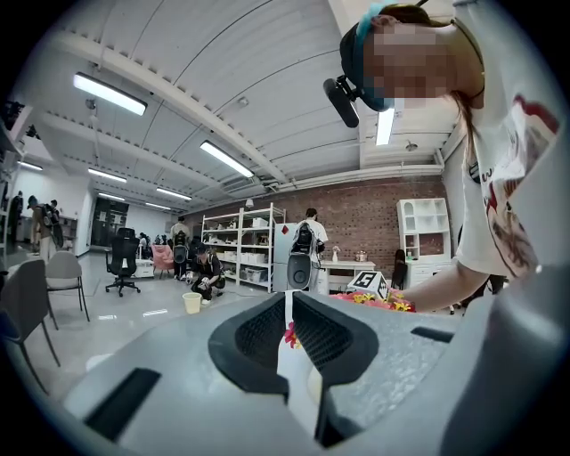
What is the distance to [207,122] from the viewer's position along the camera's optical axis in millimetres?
1531

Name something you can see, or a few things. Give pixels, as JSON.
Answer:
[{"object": "flowers", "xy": [373, 301]}]

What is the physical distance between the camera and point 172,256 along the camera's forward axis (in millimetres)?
3291

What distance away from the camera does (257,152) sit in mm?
2557

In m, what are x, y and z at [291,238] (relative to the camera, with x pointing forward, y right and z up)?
(2.753, 0.104, -0.260)

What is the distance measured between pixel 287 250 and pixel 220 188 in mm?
2930

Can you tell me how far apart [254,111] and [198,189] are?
3.74 m

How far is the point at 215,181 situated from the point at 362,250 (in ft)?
14.53

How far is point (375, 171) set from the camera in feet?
7.75

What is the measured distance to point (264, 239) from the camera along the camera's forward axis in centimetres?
325.6

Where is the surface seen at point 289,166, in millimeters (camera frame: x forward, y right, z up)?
(3147, 80, 1464)

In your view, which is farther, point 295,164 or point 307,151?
point 295,164

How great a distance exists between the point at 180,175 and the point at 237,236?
8.382 ft

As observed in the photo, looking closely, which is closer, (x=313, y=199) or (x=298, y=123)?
(x=298, y=123)

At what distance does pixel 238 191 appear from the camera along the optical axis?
4.00 metres

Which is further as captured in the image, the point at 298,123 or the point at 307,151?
the point at 307,151

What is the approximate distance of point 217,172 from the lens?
336.8cm

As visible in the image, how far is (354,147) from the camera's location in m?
2.30
